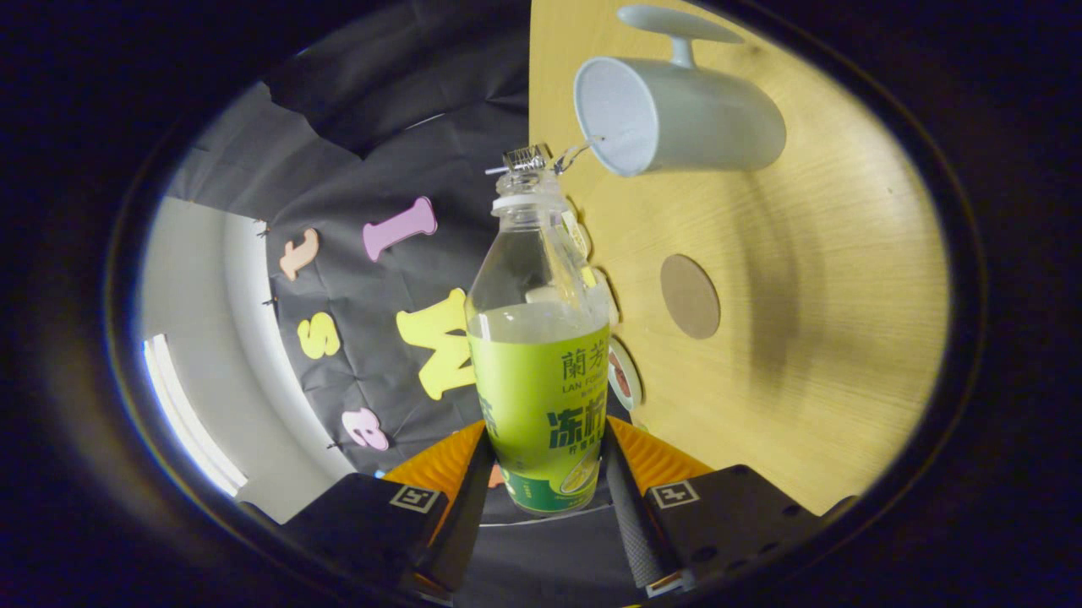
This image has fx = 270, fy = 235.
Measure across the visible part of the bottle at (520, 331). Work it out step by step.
Real size ~ 5.5 cm
Edges: (468, 336), (609, 325)
Size in pixels = sqrt((609 - 468)**2 + (336 - 325)**2) = 141 px
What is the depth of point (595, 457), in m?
0.118
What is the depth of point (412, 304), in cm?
77.8
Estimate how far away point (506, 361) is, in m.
0.096
